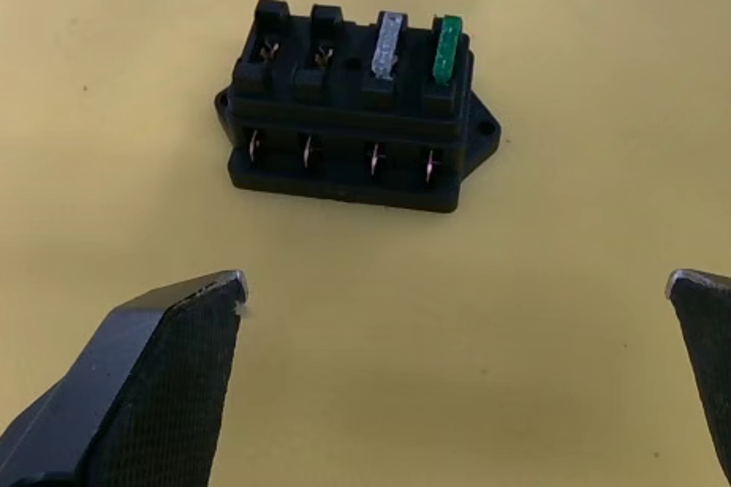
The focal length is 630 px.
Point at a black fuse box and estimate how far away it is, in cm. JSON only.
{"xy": [340, 109], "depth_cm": 15.3}
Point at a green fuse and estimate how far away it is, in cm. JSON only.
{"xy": [450, 37], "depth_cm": 15.4}
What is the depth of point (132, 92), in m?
0.19
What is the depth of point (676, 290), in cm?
9.9
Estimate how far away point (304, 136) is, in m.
0.16
